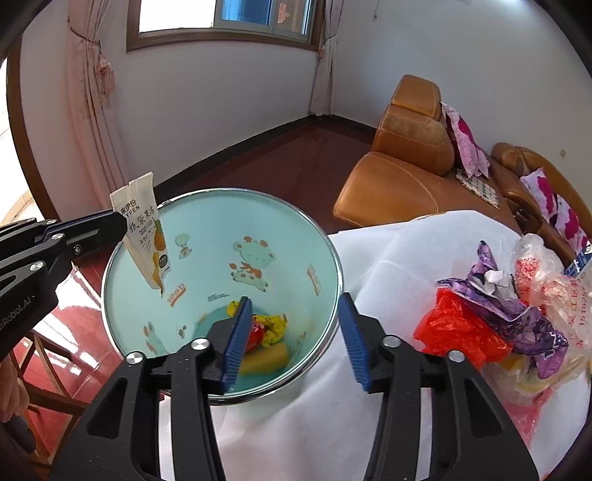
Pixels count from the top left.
measured distance the point at 311,173 to the point at 271,270 (mm): 1360
camera depth of the point at 295,267 (mm): 276
extra depth of the point at 155,158 over the point at 385,367 (mm): 901
nearest to cam (the point at 273,84|the point at 271,270): point at 271,270
distance camera to the point at 311,173 (mm): 1570
